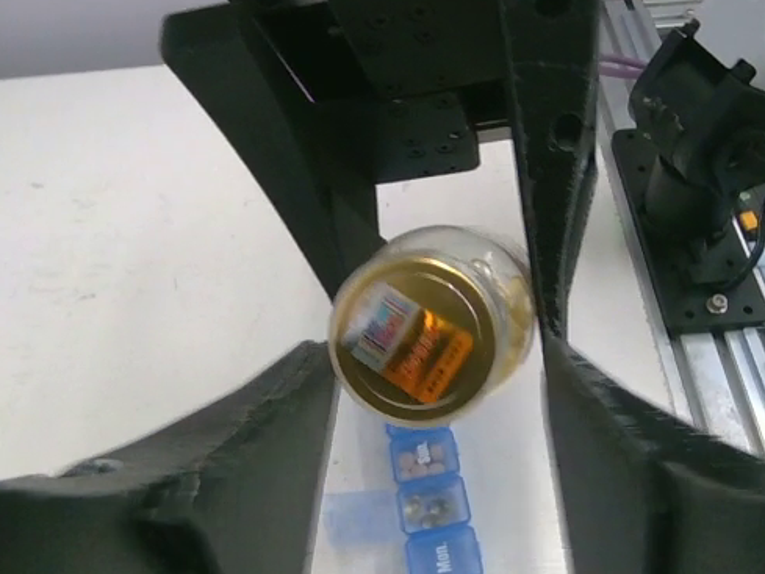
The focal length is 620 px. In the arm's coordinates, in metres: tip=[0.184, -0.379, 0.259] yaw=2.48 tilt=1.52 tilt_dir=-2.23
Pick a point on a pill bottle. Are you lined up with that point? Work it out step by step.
Pill bottle: at (430, 324)
Spot straight below the gripper: (437, 357)
Error right in the picture ~ 0.000 m
Error up in the picture ~ -0.002 m
Picture right, in the arm's axes = (cos(yaw), sin(yaw)) = (cos(2.48), sin(2.48)) = (-0.789, 0.614)
Picture up, in the arm's axes = (-sin(yaw), cos(yaw)) = (-0.614, -0.789)
Move = error right * picture right + error up * picture up = 0.000 * (-0.789, 0.614) + (-0.002) * (-0.614, -0.789) = (0.001, 0.002) m
Goal = tip + move = (0.184, -0.379) + (0.001, 0.002) = (0.185, -0.377) m
Distance to move = sqrt(0.001**2 + 0.002**2) = 0.002 m
Lined up (within 0.02 m)? 0.002 < 0.02, so yes
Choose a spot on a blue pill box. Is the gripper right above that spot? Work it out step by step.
Blue pill box: at (441, 557)
Spot straight below the gripper: (437, 357)
Error right in the picture ~ -0.017 m
Error up in the picture ~ 0.003 m
Picture right, in the arm's axes = (cos(yaw), sin(yaw)) = (cos(2.48), sin(2.48)) = (-0.789, 0.614)
Picture up, in the arm's axes = (-sin(yaw), cos(yaw)) = (-0.614, -0.789)
Move = error right * picture right + error up * picture up = -0.017 * (-0.789, 0.614) + 0.003 * (-0.614, -0.789) = (0.012, -0.013) m
Goal = tip + move = (0.184, -0.379) + (0.012, -0.013) = (0.196, -0.392) m
Distance to move = sqrt(0.012**2 + (-0.013)**2) = 0.018 m
Lined up (within 0.02 m)? 0.018 < 0.02, so yes
